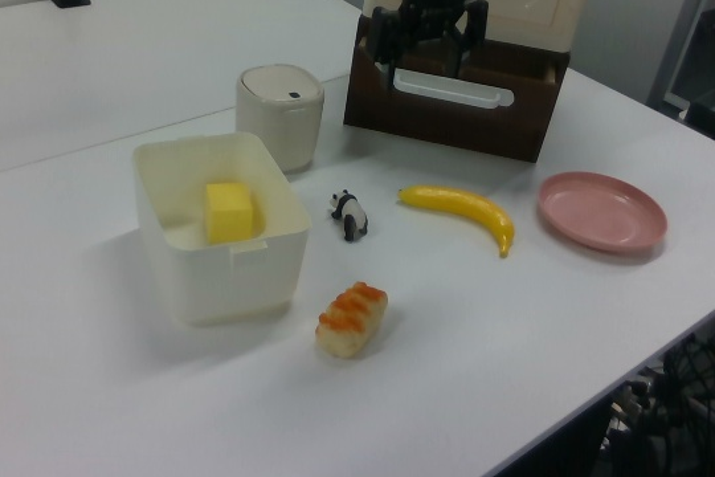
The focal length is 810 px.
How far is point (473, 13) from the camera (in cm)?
96.5
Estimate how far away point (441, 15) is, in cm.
94.5
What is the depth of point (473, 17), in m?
0.977
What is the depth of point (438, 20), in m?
0.948
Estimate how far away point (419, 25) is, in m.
0.939
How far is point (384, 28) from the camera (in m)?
0.925
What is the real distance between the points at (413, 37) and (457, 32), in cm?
5.9
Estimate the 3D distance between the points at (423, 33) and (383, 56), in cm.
5.3
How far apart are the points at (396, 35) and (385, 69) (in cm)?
4.3
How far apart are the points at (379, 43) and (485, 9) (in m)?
0.139
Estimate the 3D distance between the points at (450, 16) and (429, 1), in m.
0.051
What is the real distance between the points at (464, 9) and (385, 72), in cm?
11.6
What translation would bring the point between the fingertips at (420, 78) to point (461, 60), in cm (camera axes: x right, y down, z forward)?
4.9, -2.2, -0.8
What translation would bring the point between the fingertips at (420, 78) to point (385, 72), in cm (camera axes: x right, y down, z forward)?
-4.7, -0.4, -3.5
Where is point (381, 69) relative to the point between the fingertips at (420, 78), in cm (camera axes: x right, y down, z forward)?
-5.1, -0.8, -3.0
